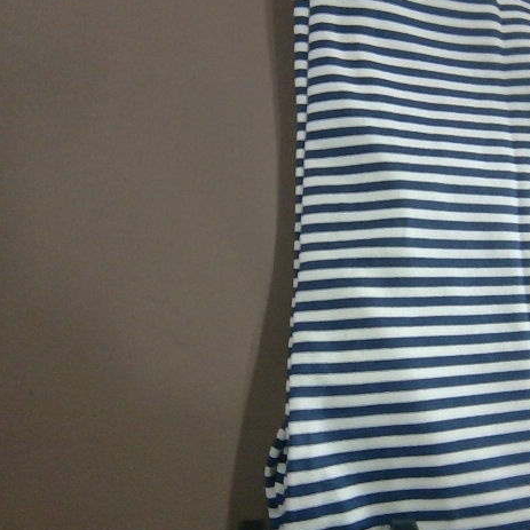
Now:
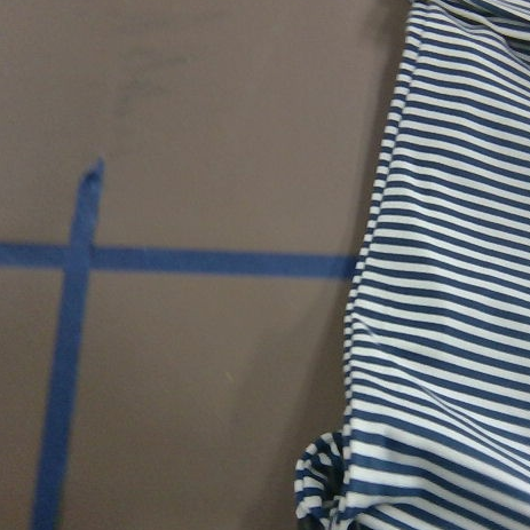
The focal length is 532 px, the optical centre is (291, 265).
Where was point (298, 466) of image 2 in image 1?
moved
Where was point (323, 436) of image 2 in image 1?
moved
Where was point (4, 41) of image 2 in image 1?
out of view
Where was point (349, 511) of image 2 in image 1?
moved
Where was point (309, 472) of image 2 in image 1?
moved
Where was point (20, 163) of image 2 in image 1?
out of view
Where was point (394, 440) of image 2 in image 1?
moved
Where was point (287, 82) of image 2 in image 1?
out of view
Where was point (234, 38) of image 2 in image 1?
out of view
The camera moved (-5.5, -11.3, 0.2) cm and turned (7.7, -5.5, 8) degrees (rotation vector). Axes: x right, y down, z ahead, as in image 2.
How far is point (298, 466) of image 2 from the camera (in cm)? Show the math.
Same point in image 1: it moved, so can't triangulate
Depth ~ 19.3 cm
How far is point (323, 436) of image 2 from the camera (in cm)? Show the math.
Same point in image 1: it moved, so can't triangulate
Depth ~ 19.6 cm
